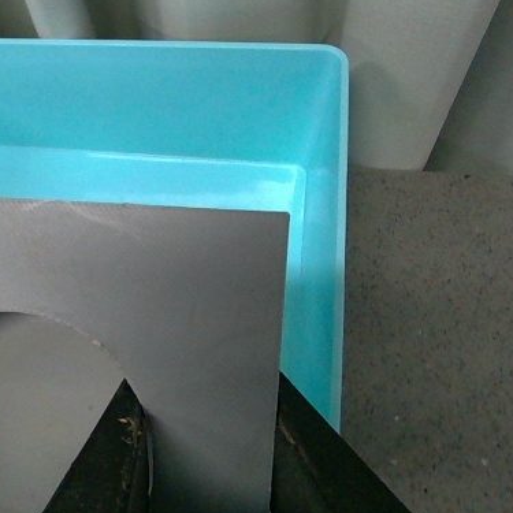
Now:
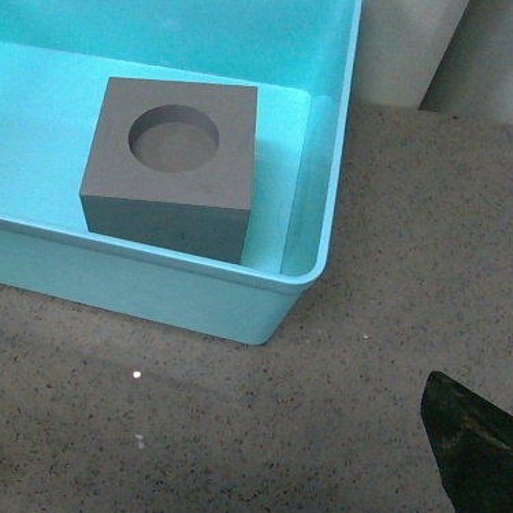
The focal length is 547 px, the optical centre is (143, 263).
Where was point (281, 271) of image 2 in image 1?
hidden
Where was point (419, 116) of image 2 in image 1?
[426, 180]
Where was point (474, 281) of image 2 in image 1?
[507, 380]
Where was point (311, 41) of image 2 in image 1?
[298, 121]
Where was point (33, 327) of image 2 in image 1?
hidden
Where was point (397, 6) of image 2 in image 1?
[389, 79]
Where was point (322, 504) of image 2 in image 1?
out of view
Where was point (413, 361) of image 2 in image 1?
[450, 488]
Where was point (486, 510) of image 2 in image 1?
on the gripper
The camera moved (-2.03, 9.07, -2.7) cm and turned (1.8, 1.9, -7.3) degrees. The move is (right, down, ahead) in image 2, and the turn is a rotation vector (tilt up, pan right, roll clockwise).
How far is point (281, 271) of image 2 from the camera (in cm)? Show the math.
In image 1: hidden, so can't triangulate
Depth by eye: about 34.1 cm
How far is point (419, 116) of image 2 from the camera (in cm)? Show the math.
In image 1: (426, 180)
Lens distortion: small
With the camera's turn undone = (426, 180) rotated by (-1.8, -1.9, 7.3) degrees = (410, 233)
Shift in y = 233 - 116 = 117 px
Pixels from centre = 233 - 263 = -30 px
Depth = (focal length * move down - pixels from centre * move ahead) / shift = (547 * 9.07 - (-30) * (-2.7)) / 117 = (4961.29 - 81) / 117 = 4880.29 / 117 = 41.7 cm
